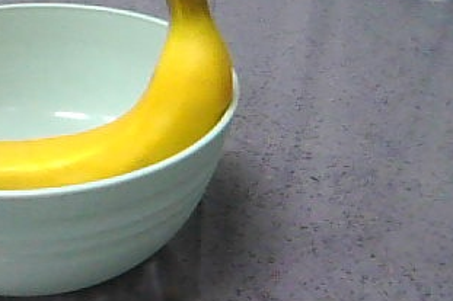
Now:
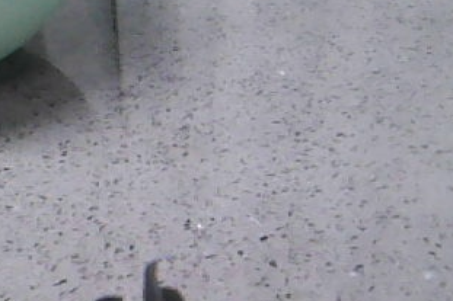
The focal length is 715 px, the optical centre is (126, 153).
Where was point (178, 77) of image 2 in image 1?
[271, 297]
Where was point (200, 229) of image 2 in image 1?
out of view
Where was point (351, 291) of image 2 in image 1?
out of view
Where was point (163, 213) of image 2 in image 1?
out of view
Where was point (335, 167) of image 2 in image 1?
out of view
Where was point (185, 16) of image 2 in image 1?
[281, 220]
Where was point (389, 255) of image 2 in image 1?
out of view
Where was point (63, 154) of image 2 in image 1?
out of view
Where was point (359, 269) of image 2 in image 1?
out of view
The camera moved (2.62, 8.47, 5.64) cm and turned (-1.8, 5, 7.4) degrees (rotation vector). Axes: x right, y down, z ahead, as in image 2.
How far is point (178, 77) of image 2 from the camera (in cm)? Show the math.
In image 1: (271, 297)
Lens distortion: small
Without the rotation = (271, 297) rotated by (1.8, -5, -7.4) degrees = (222, 256)
Shift in y = 256 - 77 = 179 px
Pixels from centre = 256 - 153 = 103 px
Depth = (focal length × move down - pixels from centre × move ahead) / shift = (715 × 8.47 - 103 × 5.64) / 179 = (6056.05 - 580.92) / 179 = 5475.13 / 179 = 30.6 cm
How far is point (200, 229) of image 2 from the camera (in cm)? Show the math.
In image 1: out of view, so can't triangulate
Depth by eye ≈ 22.1 cm
